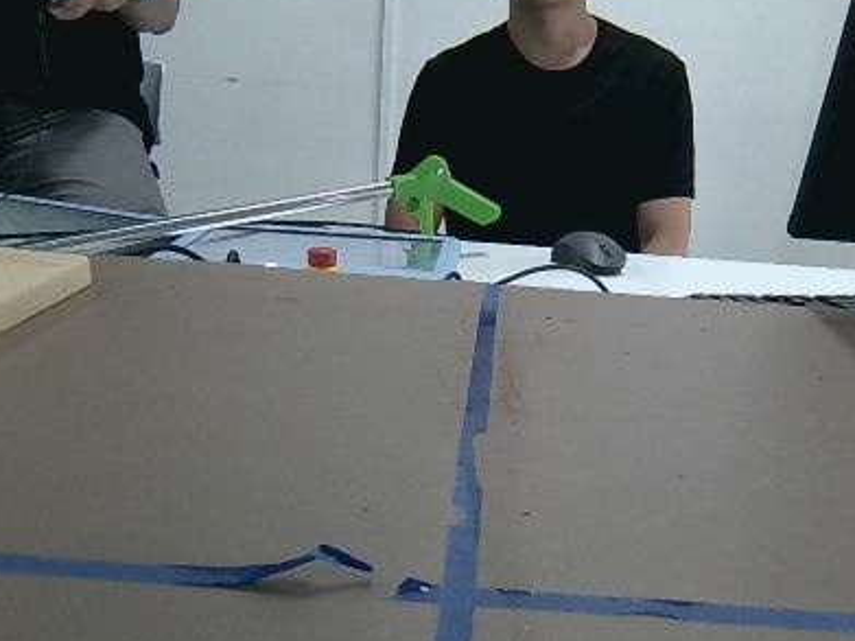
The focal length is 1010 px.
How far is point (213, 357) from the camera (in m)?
0.49
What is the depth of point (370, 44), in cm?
238.7
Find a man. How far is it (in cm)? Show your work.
Location: (560, 112)
Edge pixels: (418, 78), (690, 96)
Span in pixels = √((690 − 418)² + (96 − 78)²) = 273 px
True span ≈ 43.8 cm
Distance from the camera = focal length × true span / span in pixels = 1010 × 43.8 / 273 = 162.0 cm
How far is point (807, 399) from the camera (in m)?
0.49
